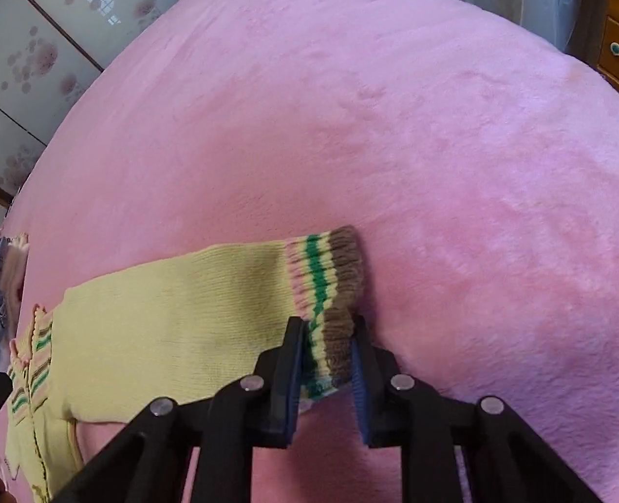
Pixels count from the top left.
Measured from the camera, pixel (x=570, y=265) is 8cm away.
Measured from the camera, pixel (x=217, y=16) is 34cm away.
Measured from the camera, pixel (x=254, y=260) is 13cm away.
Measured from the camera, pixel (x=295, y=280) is 12cm away.
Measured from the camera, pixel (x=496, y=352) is 8cm away.
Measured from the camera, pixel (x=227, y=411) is 7cm away.
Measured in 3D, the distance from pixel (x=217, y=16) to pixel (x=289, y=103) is 35cm.
